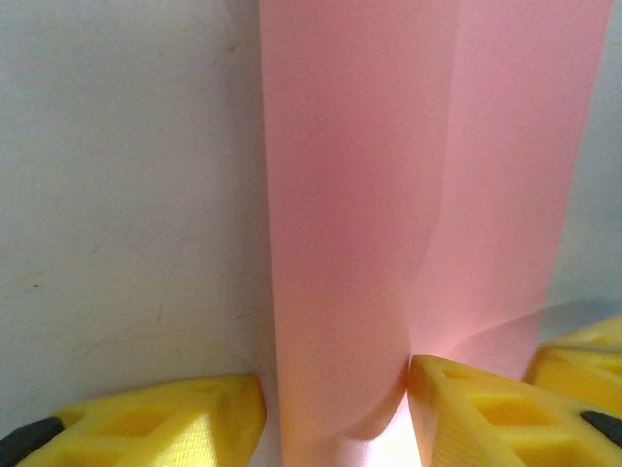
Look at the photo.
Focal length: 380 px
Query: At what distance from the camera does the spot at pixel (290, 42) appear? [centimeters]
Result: Approx. 6.3 centimetres
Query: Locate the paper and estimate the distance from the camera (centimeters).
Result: (340, 243), 7.8 centimetres
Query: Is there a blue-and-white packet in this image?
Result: No
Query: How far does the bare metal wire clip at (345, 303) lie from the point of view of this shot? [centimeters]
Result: Not in this picture
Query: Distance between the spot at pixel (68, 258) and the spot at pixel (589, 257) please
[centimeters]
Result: Approx. 14.0 centimetres
